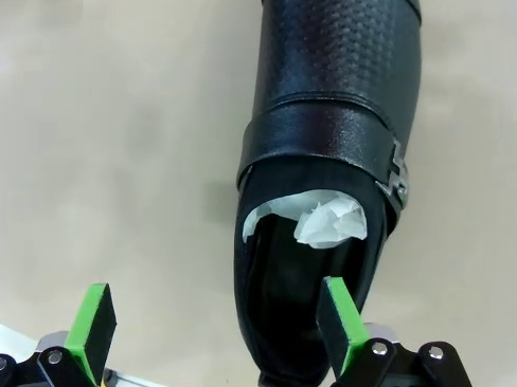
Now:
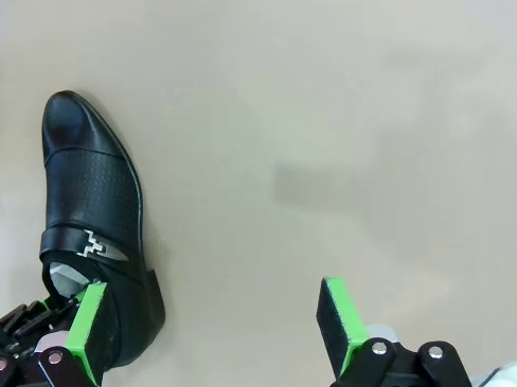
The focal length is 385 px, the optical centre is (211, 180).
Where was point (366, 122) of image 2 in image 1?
out of view
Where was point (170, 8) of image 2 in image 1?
out of view
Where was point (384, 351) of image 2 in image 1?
on the gripper
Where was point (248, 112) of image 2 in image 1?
out of view
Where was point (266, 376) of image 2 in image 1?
hidden
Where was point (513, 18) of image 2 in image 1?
out of view
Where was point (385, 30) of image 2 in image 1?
out of view
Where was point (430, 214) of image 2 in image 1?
out of view
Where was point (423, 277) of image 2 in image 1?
out of view
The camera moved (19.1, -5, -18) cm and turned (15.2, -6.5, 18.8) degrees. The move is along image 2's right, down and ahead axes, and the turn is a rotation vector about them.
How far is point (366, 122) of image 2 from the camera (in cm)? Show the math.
Same point in image 1: out of view, so can't triangulate
Estimated depth ~ 29.5 cm
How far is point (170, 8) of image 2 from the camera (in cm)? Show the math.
Same point in image 1: out of view, so can't triangulate
Estimated depth ~ 33.7 cm
